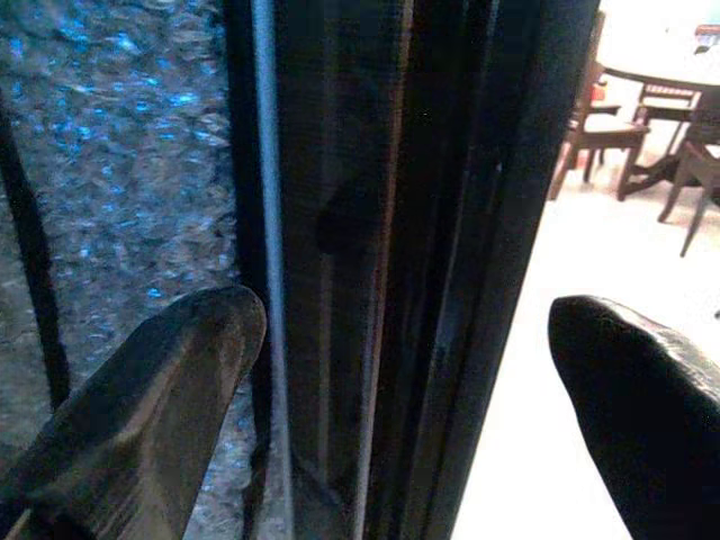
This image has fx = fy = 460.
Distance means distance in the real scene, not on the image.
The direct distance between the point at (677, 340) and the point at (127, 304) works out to 4.8in.
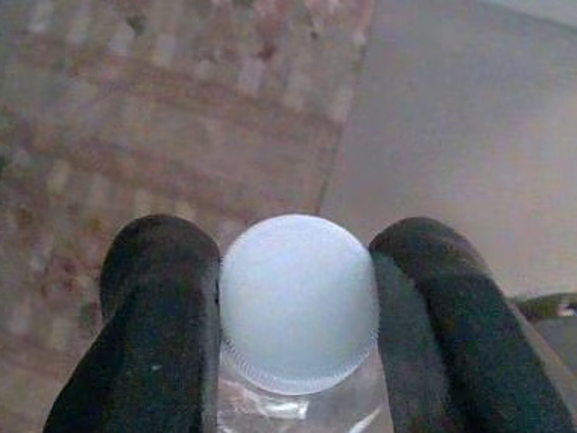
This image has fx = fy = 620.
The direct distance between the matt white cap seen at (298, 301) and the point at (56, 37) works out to 27.0in.
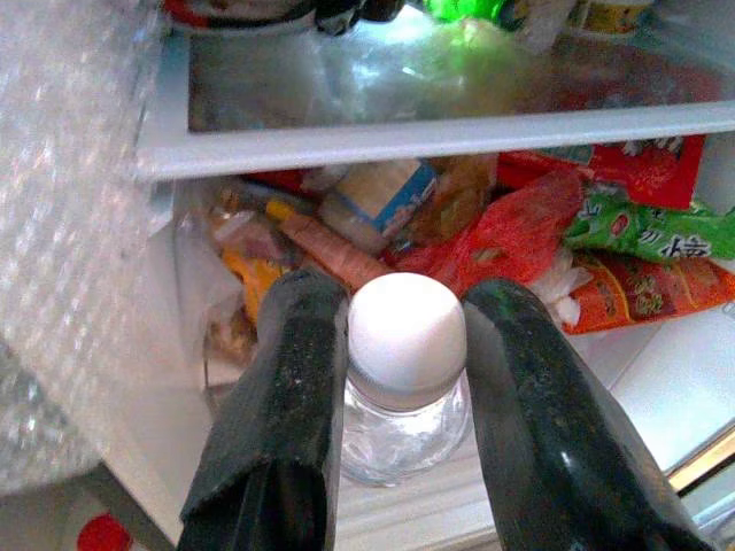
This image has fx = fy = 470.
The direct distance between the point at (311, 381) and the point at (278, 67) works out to 18.0in.
